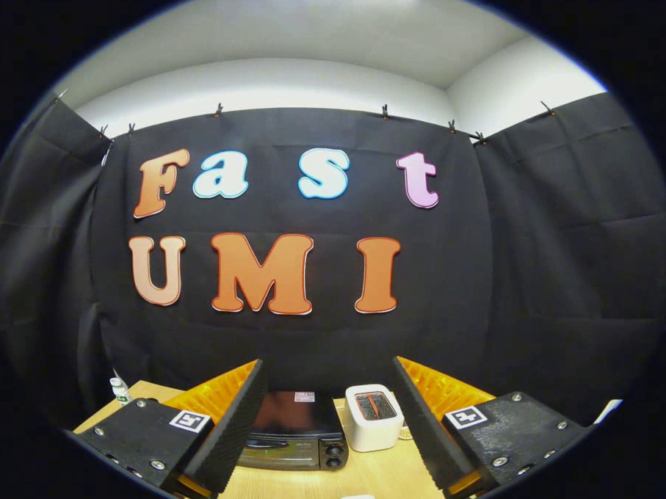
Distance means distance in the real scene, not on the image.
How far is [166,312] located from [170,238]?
1.049ft

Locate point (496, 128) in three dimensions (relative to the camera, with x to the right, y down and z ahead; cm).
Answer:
(84.2, -73.8, 86.5)

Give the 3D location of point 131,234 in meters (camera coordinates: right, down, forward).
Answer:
(-0.821, -0.089, 0.725)

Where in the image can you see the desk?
(305, 489)

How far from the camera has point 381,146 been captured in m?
0.889

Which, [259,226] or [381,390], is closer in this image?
[381,390]

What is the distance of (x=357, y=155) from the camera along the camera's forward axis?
86.8 centimetres

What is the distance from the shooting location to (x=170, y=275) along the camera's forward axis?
2.383 ft

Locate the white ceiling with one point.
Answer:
[319,41]

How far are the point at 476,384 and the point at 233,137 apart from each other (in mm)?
1631

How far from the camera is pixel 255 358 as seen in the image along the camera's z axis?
724 mm

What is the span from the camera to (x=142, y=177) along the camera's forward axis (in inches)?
29.73

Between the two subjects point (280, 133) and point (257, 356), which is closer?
point (257, 356)

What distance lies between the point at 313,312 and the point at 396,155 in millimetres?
766

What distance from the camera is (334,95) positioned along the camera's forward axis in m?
0.960

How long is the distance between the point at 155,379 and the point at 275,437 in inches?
32.52

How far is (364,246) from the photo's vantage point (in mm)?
820

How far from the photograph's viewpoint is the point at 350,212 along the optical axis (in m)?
0.831

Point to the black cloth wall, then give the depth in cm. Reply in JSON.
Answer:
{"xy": [510, 283], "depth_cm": 78.4}

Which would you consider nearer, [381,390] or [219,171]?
[381,390]
